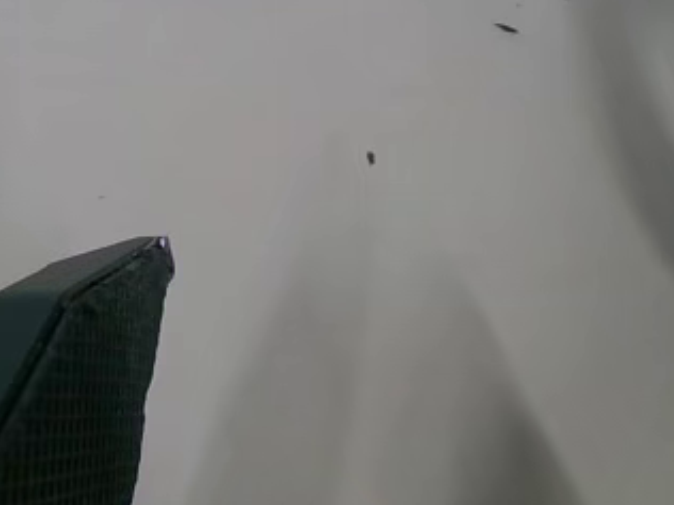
Prompt: Work out how far the spot at x=508, y=333 is from the spot at x=574, y=250. Measure in millimetres. A rough figure will do. Digits only.
Response: 26

Prompt: How far does the camera sit from the spot at x=574, y=250 (millimetres)? A rough figure will do. Digits only.
Response: 158

Prompt: What is the distance between the camera and the spot at x=355, y=350 (millimetres)? A rough figure will do. Digits only.
Response: 138

Prompt: Depth check: is the spot at x=291, y=131 in front of the spot at x=65, y=229 from the camera's point of view? True or false?
Response: False

